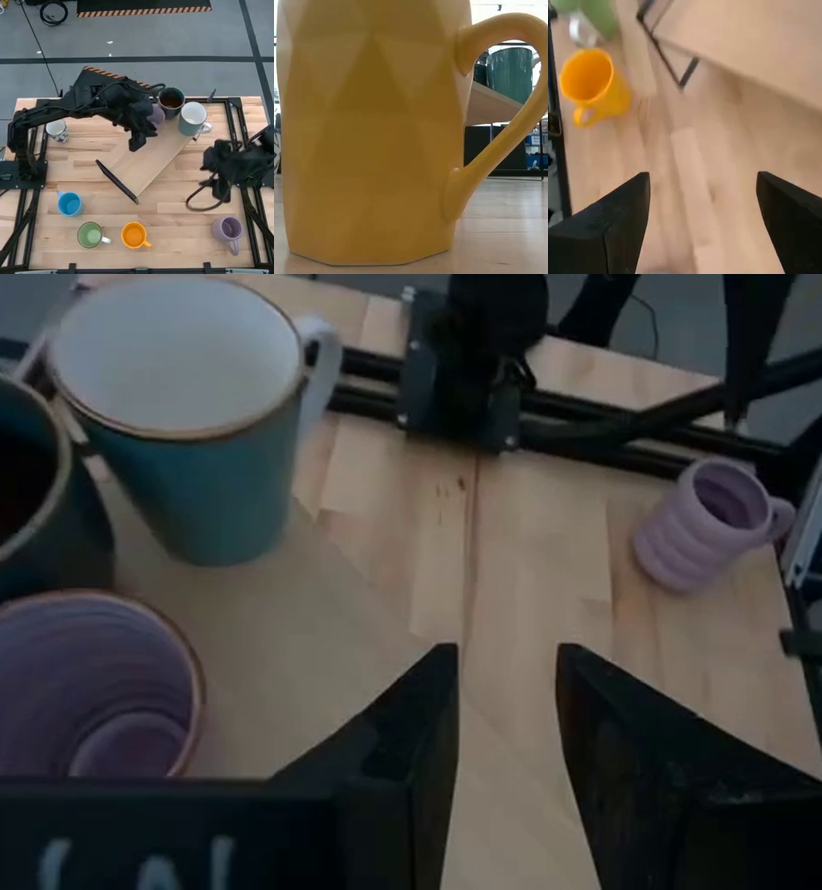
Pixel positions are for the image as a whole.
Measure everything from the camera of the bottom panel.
Distance from the fingertips to the lilac mug located at (x=41, y=695): 20.1 centimetres.
